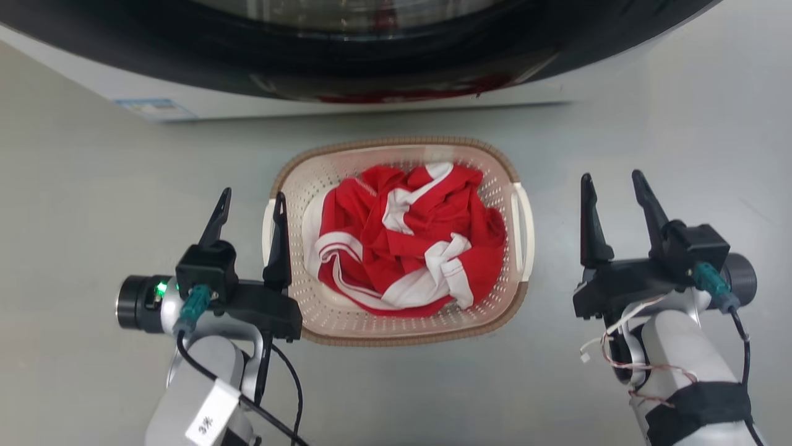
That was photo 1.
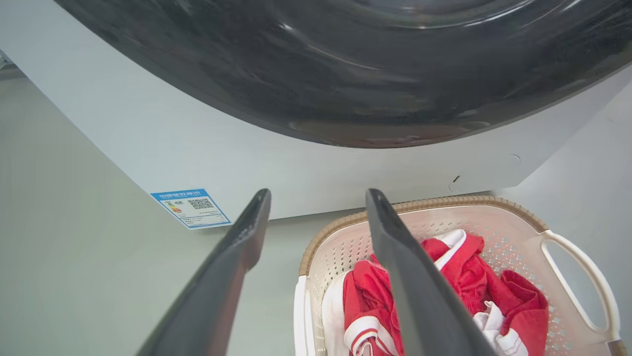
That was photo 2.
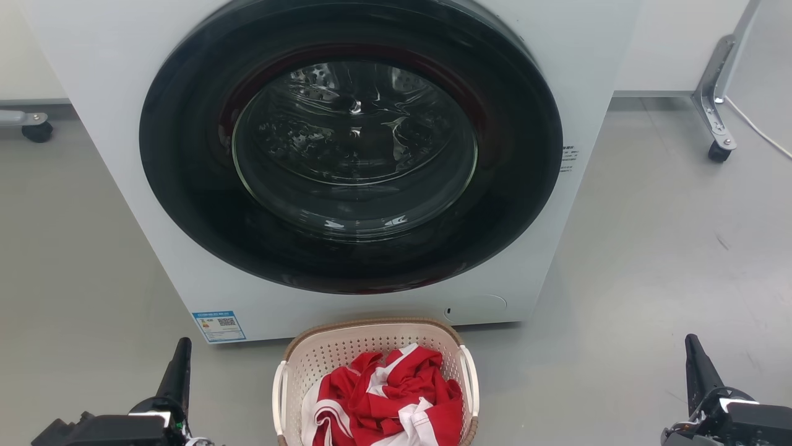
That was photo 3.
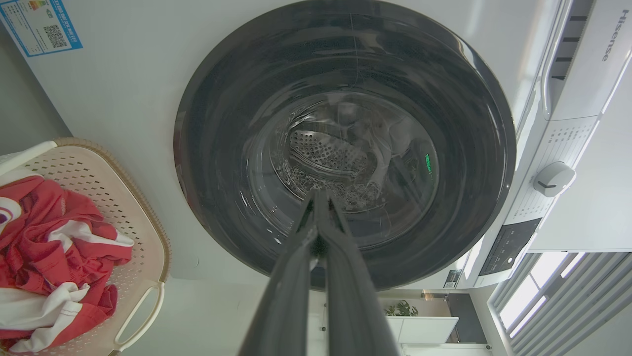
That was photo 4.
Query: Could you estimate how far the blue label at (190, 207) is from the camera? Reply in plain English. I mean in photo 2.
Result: Roughly 336 mm.
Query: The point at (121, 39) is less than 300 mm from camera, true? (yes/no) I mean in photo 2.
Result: yes
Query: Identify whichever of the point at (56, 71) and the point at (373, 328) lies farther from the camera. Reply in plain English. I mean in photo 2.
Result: The point at (373, 328) is farther.
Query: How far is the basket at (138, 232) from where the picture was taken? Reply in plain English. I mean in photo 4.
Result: 425 mm, roughly.
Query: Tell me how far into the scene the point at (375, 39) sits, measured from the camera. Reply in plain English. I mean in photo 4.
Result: Around 267 mm.
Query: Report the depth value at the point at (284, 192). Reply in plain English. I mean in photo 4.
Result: 456 mm from the camera.
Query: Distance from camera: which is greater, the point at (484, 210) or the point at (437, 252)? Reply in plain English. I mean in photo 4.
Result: The more distant is the point at (437, 252).
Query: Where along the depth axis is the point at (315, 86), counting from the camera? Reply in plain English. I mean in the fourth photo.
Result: 317 mm from the camera.
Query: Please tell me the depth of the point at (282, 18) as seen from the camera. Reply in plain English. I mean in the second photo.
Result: 153 mm.
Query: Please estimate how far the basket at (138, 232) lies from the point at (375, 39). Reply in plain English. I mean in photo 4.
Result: Estimated: 484 mm.
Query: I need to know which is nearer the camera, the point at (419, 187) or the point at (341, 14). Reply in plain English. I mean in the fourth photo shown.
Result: Closer: the point at (341, 14)
